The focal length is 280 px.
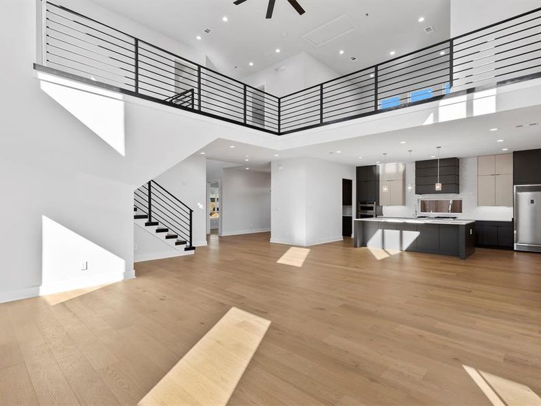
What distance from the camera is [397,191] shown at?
9.69 m

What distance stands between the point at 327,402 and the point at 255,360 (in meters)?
0.71

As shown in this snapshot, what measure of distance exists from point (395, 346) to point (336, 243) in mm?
6561

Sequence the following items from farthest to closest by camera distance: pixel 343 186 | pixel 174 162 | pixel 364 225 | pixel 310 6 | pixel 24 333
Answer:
pixel 343 186
pixel 364 225
pixel 310 6
pixel 174 162
pixel 24 333

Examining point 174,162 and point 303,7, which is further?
point 303,7

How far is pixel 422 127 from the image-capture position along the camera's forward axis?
5.21 meters

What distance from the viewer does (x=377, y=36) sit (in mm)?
7622

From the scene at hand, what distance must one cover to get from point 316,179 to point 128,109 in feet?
19.2

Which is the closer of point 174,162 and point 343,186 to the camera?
point 174,162

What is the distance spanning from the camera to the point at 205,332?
9.19ft

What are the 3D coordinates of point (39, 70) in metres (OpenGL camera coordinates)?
(-3.27, 1.88, -4.02)

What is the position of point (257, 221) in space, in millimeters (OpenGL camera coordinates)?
(-597, -867, -12893)

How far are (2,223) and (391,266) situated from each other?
6.44 meters

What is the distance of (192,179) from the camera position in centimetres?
852

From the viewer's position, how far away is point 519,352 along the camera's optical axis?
7.64 ft

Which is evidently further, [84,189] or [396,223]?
[396,223]

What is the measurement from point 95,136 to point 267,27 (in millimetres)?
5378

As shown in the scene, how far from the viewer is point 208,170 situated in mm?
12084

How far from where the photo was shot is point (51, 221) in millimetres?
4160

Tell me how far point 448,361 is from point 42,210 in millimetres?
5233

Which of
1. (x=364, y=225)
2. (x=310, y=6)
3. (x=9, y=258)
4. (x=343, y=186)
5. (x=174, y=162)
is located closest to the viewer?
(x=9, y=258)

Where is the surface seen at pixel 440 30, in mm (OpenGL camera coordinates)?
(4578, 4624, -7263)

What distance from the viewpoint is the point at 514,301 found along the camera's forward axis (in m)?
3.56
